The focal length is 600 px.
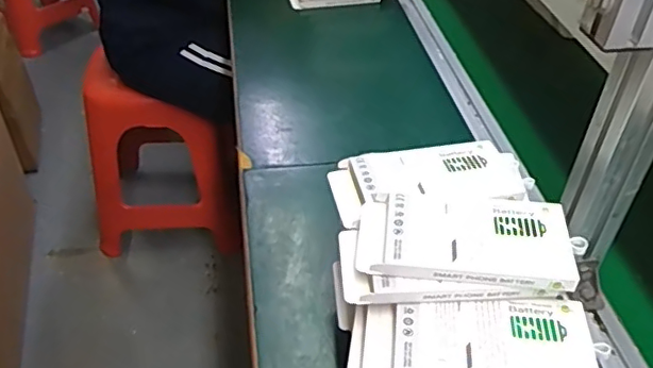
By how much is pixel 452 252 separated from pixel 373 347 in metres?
0.087

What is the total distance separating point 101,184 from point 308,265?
3.226 feet

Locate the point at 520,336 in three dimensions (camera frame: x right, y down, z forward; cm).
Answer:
(13.3, 10.5, 40.8)

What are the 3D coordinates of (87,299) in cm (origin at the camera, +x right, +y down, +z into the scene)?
(-56.7, 27.4, 140.1)

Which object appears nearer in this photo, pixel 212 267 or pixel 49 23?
pixel 212 267

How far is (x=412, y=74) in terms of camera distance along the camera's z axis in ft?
2.943

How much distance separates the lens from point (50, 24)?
7.365ft

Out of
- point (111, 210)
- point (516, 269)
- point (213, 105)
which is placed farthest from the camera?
point (111, 210)

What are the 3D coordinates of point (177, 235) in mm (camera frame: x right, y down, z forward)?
(-376, 130, 1497)

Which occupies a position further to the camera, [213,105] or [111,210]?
[111,210]

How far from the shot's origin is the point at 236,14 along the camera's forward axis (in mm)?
1029

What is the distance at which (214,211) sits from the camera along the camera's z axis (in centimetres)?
145.6

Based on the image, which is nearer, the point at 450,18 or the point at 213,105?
the point at 450,18

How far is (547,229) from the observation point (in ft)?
1.451

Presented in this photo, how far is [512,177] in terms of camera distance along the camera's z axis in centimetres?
52.0

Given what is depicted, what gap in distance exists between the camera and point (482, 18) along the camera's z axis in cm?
126.2

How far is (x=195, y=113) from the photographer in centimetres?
132.7

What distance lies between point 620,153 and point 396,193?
0.603ft

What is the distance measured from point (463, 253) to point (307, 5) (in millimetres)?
695

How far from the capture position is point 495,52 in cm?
117.1

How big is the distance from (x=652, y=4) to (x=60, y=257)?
142.2 centimetres

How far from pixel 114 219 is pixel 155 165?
282 mm

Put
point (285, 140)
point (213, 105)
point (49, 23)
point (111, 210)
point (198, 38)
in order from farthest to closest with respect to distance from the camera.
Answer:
point (49, 23)
point (111, 210)
point (213, 105)
point (198, 38)
point (285, 140)
